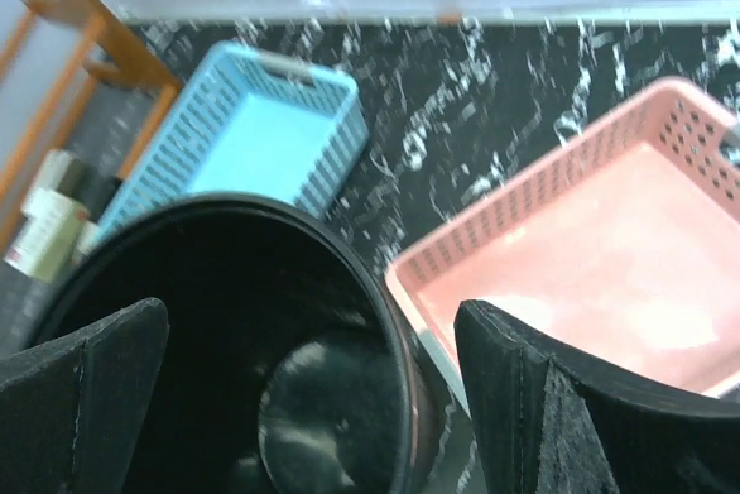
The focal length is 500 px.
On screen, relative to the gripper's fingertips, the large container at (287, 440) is lower.
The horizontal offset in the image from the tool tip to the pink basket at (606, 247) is 26 cm right.
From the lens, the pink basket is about 45 cm away.
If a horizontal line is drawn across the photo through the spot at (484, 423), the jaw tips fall above it.
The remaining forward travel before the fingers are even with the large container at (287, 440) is 9 cm.
